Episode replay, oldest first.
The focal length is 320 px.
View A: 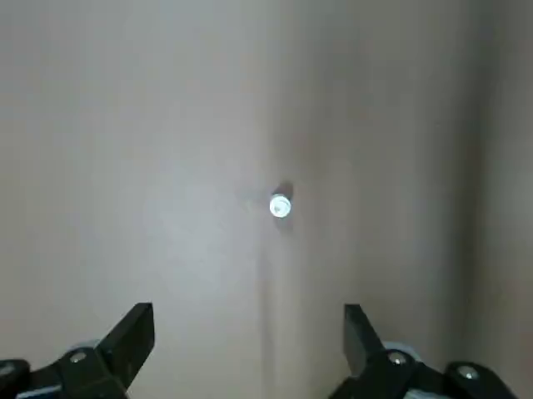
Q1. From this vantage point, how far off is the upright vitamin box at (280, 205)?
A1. 507 mm

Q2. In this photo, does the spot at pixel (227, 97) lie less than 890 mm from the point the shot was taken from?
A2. Yes

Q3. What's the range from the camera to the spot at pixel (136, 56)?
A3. 507 mm

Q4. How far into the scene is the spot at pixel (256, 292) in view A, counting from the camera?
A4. 591 mm

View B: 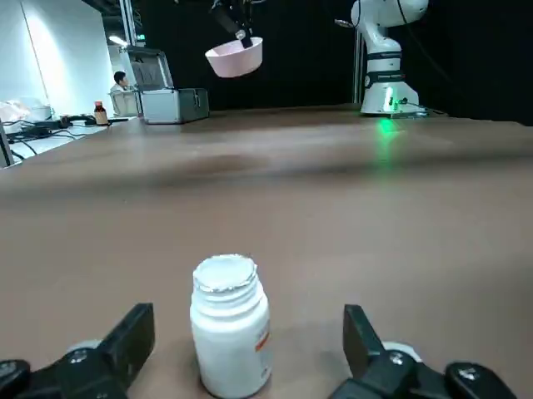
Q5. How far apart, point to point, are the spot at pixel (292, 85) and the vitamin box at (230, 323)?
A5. 1750 mm

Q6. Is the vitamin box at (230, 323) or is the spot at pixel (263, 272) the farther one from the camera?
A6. The spot at pixel (263, 272)

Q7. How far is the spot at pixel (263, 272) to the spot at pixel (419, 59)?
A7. 1193 mm

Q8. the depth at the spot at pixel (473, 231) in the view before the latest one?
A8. 585 mm

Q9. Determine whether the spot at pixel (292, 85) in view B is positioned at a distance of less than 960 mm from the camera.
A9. No

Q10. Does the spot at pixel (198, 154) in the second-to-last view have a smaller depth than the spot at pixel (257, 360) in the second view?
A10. No

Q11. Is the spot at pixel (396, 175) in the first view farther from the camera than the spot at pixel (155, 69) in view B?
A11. No

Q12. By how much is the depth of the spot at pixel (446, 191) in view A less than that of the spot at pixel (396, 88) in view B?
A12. 533 mm

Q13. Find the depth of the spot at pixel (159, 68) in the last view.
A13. 1350 mm

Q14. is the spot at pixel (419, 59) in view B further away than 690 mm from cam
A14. Yes

